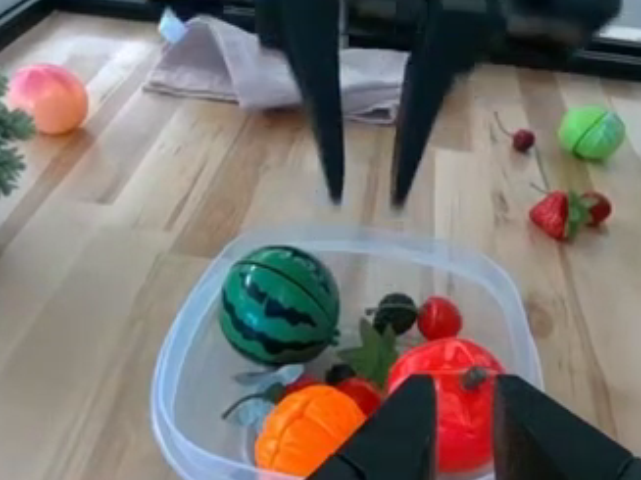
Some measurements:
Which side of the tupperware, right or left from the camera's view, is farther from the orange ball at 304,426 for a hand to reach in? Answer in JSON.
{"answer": "left"}
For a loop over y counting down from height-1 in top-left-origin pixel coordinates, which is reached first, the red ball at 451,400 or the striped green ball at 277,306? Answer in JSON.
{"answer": "the red ball"}
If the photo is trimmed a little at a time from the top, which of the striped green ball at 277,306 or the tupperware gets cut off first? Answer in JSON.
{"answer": "the striped green ball"}
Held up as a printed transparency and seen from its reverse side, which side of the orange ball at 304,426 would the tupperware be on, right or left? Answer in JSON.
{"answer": "right"}
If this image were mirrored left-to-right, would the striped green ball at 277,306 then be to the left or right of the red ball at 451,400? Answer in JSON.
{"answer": "right"}
